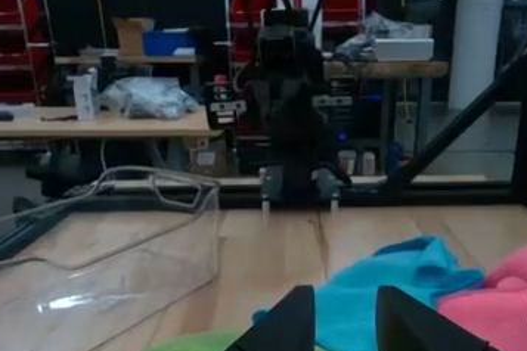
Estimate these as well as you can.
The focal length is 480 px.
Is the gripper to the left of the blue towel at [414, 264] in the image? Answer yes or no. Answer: yes
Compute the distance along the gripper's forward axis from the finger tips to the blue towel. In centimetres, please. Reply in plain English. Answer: About 36.1 cm.
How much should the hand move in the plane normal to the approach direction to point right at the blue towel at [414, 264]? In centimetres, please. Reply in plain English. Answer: Go 9.6 cm to the right and 14.9 cm down.
